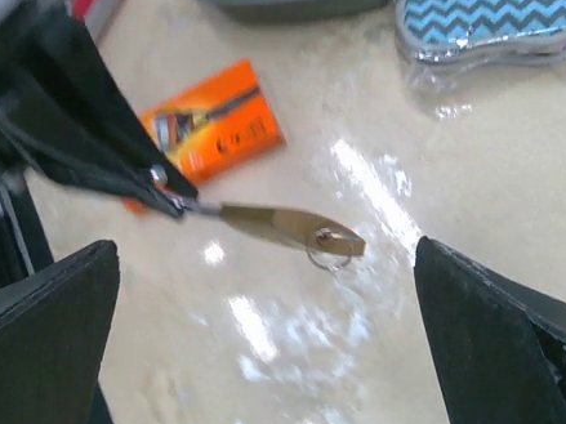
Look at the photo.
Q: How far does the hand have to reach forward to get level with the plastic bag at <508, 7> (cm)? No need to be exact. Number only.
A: 30
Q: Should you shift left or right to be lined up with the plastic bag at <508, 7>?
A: right
